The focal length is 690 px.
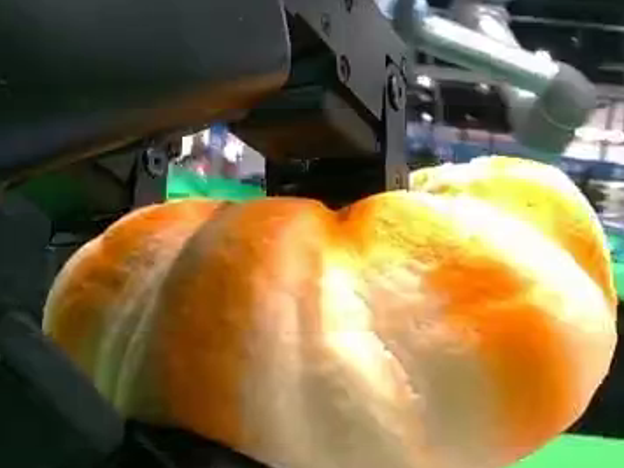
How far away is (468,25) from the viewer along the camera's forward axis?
150.4cm

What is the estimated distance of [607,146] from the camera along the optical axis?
531.0cm

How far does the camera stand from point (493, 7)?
62.07 inches

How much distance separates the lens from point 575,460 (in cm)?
39.7

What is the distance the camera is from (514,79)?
134.7 centimetres

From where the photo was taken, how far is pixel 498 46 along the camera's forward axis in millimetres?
1321

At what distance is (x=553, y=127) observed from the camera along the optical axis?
1401 millimetres
